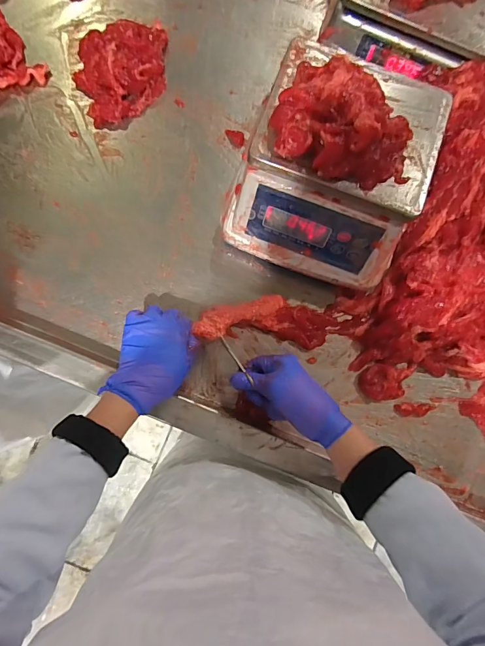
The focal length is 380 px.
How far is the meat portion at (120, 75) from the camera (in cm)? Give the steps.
Opposite edges: (120, 19), (120, 128)
True span ≈ 16.6 cm
Apparent span = 128 − 19 = 109 px
Distance = focal length × true span / apparent span = 380 × 16.6 / 109 = 57.9 cm
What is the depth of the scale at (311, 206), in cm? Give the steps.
Opposite edges: (377, 65), (298, 273)
True span ≈ 28.6 cm
Apparent span = √((377 − 298)² + (273 − 65)²) = 222 px
Distance = focal length × true span / apparent span = 380 × 28.6 / 222 = 49.0 cm
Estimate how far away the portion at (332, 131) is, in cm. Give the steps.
Opposite edges: (269, 128), (410, 129)
True span ≈ 15.6 cm
Apparent span = √((410 − 269)² + (129 − 128)²) = 141 px
Distance = focal length × true span / apparent span = 380 × 15.6 / 141 = 42.0 cm
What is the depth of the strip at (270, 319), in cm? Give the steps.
Opposite edges: (195, 322), (367, 324)
True span ≈ 24.5 cm
Apparent span = √((367 − 195)² + (324 − 322)²) = 172 px
Distance = focal length × true span / apparent span = 380 × 24.5 / 172 = 54.1 cm
